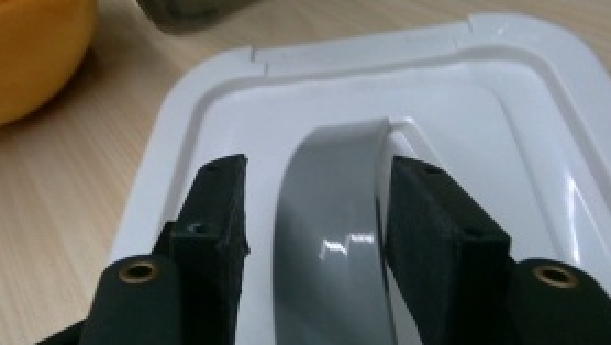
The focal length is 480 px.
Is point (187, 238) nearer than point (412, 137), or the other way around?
point (187, 238)

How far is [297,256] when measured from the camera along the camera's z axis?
8.9 centimetres

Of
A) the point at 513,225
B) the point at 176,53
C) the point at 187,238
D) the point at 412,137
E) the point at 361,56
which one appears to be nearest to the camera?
the point at 187,238

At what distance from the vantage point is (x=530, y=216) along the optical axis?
153 millimetres

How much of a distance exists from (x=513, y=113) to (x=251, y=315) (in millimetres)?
118

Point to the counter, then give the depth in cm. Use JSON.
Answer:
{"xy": [25, 225], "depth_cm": 18.4}

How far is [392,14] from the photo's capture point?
231mm

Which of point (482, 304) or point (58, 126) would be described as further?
point (58, 126)

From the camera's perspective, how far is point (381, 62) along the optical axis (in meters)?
0.21

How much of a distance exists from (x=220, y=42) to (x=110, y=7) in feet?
0.32

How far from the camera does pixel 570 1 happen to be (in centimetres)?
21.5

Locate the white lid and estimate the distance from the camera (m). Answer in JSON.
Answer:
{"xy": [574, 159], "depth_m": 0.163}

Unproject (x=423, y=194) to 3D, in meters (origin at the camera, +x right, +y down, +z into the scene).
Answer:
(0.020, 0.004, 0.084)

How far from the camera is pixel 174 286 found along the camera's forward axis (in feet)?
0.21

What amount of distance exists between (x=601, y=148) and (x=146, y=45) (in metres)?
0.21

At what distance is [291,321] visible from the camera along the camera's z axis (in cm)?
8.5

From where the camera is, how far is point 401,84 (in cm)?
19.9

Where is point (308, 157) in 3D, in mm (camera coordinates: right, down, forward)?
(1, -3, 106)
